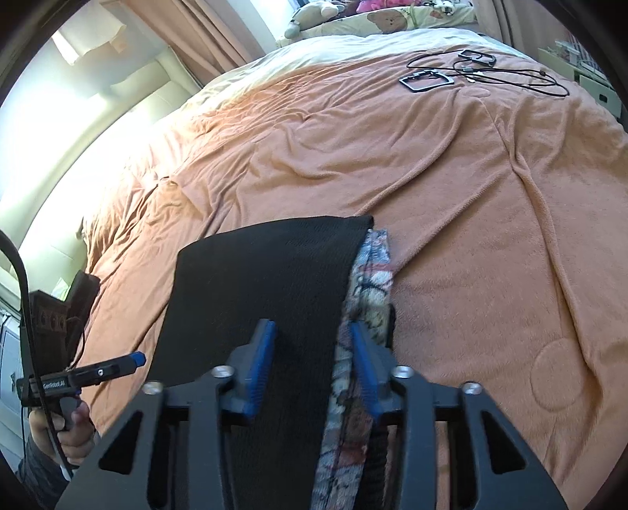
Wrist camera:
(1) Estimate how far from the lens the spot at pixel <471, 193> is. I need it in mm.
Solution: 170mm.
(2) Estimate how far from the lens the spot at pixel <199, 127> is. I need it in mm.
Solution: 609mm.
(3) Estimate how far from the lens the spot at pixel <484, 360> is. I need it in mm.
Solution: 107mm.
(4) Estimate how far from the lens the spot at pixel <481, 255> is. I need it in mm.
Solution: 143mm.
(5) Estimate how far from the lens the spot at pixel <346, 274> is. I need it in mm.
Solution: 139mm.
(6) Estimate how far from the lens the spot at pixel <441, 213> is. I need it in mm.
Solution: 171mm.
